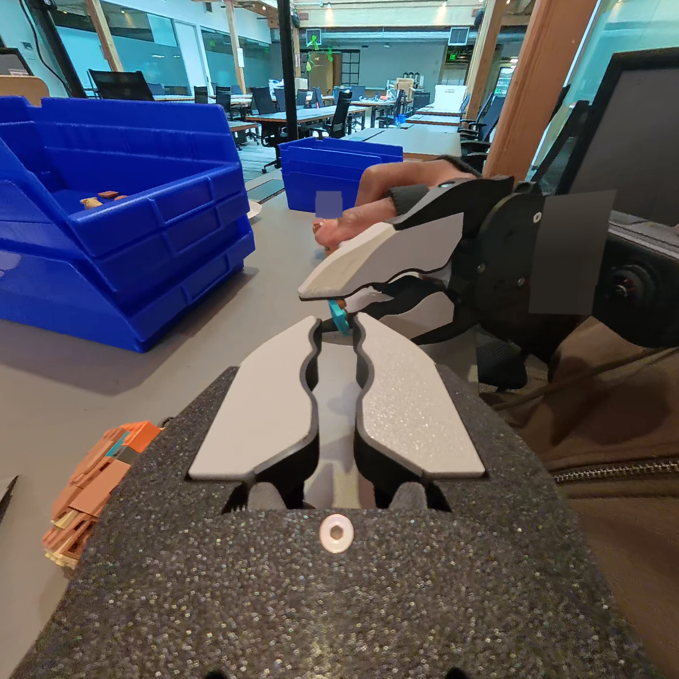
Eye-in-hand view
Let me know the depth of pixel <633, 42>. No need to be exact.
112 inches
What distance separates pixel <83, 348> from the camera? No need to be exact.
11 inches
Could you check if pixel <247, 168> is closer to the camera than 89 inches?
No
